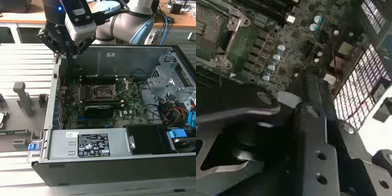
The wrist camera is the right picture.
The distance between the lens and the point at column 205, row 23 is 34 centimeters.
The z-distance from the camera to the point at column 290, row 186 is 8 centimeters.
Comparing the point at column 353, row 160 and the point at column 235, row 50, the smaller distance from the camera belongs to the point at column 353, row 160.
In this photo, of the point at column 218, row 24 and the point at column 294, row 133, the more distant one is the point at column 218, row 24.
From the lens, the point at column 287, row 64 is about 36 centimeters away.
